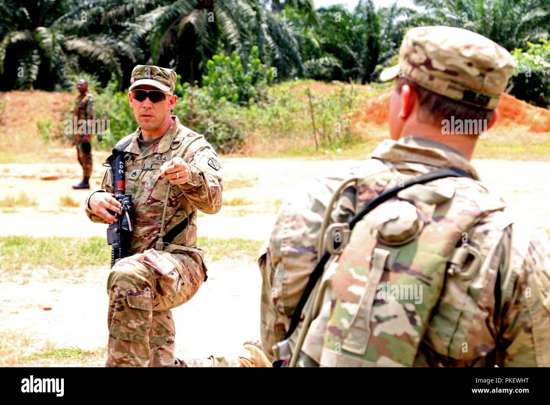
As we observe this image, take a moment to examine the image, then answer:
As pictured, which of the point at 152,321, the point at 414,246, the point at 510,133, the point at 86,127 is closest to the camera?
the point at 414,246

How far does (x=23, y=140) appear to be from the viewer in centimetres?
2302

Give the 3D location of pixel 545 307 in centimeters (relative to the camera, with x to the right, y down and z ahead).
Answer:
(69, 27, 175)

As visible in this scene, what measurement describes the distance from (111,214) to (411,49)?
7.58ft

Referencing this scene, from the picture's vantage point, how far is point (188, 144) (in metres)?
3.94

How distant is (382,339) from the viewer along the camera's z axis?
174 centimetres

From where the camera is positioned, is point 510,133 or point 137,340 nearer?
point 137,340

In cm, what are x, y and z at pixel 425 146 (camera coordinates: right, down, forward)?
(42, -15, 189)

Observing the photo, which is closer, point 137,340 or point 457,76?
point 457,76

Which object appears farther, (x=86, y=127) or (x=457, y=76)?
(x=86, y=127)

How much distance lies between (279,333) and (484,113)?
2.87ft

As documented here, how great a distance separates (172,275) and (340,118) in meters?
17.4

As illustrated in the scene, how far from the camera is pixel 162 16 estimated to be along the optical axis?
2580cm

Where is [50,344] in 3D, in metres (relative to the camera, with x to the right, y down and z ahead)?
(-1.66, 1.05, 5.03)

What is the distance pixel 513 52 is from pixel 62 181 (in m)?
19.5

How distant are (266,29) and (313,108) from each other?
8.63 meters

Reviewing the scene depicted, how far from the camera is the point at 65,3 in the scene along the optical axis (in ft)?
98.4

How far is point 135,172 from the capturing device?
3.95 meters

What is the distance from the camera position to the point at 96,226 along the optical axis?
31.9 ft

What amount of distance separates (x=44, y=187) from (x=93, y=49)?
16262mm

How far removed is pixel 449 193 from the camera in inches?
70.2

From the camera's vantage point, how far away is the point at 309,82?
3053 centimetres
